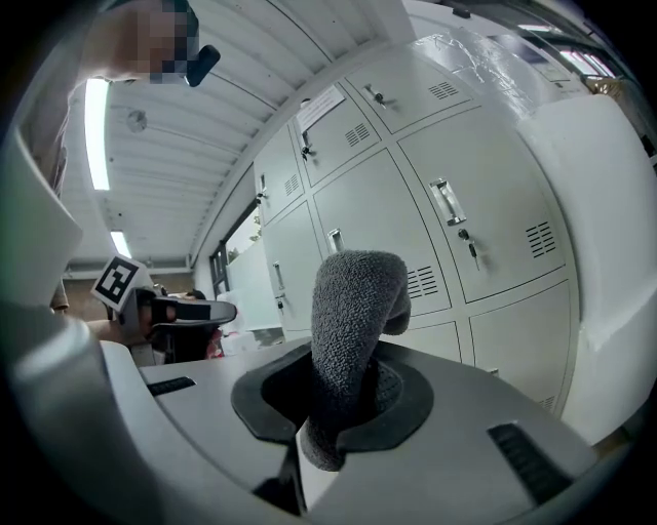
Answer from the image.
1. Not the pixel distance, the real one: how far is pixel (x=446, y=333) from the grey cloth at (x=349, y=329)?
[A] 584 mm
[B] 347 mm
B
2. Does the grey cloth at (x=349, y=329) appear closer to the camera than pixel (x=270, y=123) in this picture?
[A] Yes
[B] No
A
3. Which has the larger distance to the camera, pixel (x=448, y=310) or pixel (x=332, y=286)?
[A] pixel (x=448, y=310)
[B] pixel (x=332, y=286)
A
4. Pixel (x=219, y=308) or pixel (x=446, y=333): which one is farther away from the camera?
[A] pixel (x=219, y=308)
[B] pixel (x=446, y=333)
B
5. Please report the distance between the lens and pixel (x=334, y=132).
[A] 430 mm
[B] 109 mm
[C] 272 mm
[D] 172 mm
A
